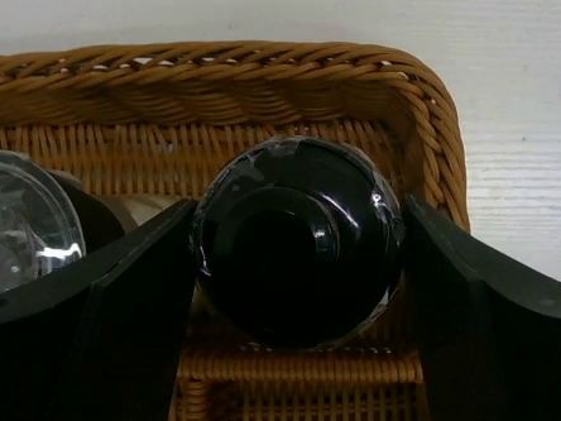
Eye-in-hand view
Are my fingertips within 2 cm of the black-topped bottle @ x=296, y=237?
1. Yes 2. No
2.
